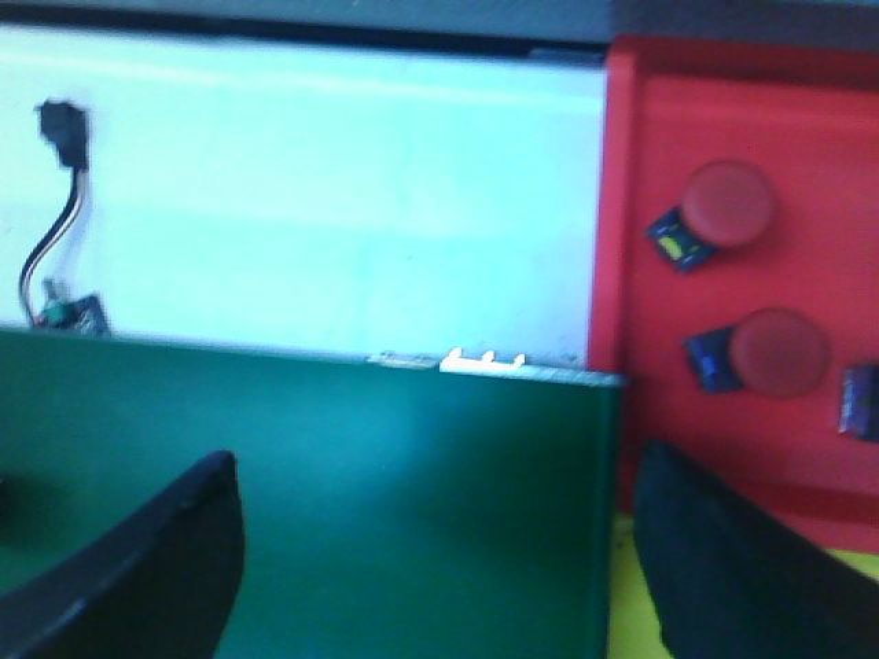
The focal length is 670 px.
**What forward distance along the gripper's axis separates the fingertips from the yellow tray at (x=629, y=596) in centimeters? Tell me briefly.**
17.3 cm forward.

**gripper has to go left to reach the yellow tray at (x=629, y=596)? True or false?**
false

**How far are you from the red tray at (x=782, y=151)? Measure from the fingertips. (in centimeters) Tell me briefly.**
The gap is 31.9 cm.

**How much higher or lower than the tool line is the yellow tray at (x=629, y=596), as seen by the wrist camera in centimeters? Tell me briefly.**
Just 18.2 cm down.

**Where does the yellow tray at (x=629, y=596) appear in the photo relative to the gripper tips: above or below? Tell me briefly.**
The yellow tray at (x=629, y=596) appears below the gripper tips in the photo.

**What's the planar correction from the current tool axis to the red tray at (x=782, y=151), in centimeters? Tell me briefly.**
You'd move 17.5 cm right and 2.5 cm up.

